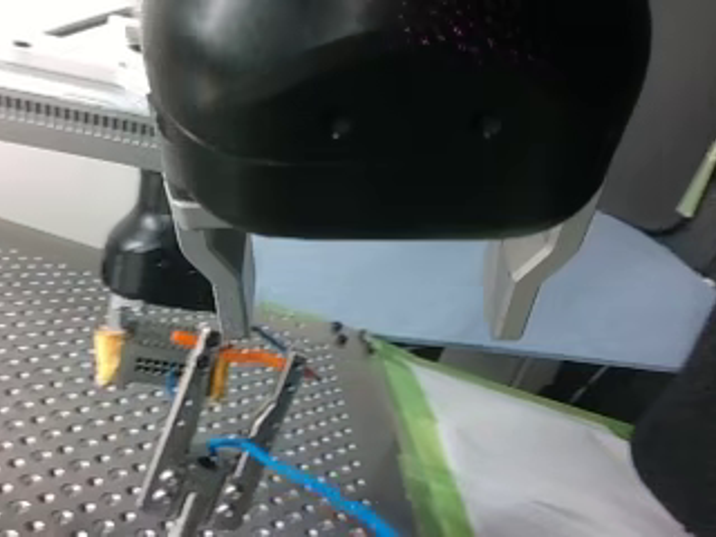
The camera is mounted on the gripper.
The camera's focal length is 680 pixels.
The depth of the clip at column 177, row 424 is 187 mm.
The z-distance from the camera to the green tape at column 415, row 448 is 515 mm.
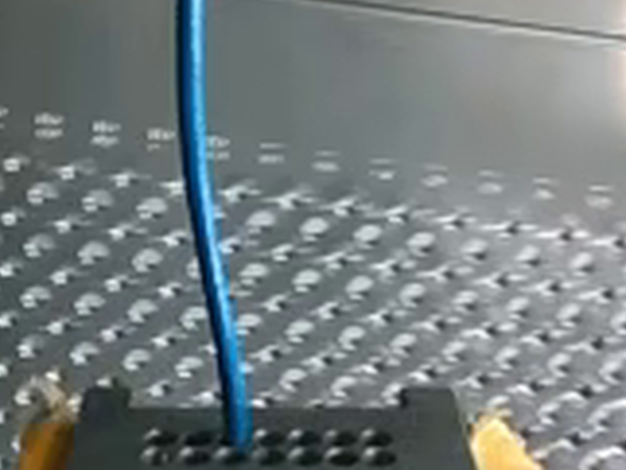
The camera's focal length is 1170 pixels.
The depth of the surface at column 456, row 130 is 422 mm.
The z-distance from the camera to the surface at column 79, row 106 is 413 mm.
